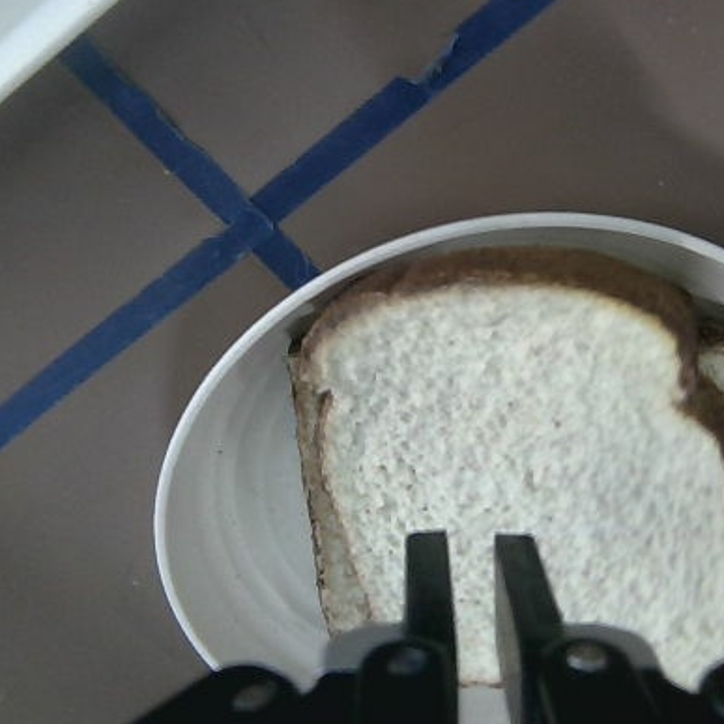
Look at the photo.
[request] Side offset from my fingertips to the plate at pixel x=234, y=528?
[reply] 6.1 cm left
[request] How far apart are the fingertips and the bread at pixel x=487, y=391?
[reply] 5.6 cm
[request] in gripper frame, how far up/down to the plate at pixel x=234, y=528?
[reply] 2.5 cm down
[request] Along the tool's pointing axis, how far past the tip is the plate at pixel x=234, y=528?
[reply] 8.8 cm
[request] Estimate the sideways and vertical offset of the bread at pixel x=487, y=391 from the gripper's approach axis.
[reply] 0.7 cm right and 2.5 cm up
